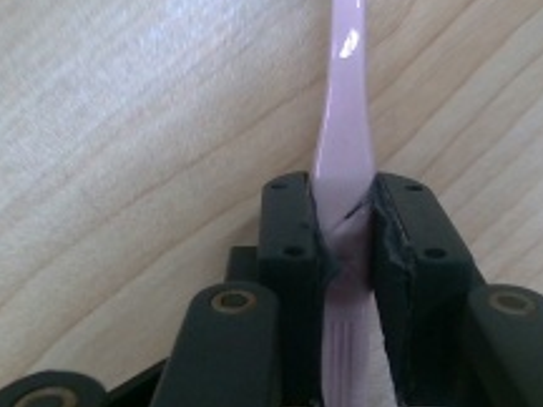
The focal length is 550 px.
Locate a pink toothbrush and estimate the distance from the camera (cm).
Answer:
[345, 116], 10.7 cm

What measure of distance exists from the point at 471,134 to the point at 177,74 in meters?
0.066

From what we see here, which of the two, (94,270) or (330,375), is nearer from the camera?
(330,375)

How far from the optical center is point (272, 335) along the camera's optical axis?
69 mm

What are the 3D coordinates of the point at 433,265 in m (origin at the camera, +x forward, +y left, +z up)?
(0.076, -0.023, -0.009)

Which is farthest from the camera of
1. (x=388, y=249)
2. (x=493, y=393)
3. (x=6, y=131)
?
(x=6, y=131)

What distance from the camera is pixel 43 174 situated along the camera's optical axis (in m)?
0.119

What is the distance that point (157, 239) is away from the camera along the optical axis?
0.401 feet

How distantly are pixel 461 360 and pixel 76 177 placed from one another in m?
0.086

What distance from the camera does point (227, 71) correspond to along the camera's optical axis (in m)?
0.118

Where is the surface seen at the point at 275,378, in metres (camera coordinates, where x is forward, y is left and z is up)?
(0.065, -0.001, -0.021)

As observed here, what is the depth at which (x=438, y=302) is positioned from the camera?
7.7cm

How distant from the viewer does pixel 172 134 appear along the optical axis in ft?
0.390

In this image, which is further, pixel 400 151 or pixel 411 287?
pixel 400 151

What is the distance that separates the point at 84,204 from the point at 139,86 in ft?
0.092

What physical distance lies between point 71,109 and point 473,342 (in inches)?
3.59

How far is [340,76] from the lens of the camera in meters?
0.114

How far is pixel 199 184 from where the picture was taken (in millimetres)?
121
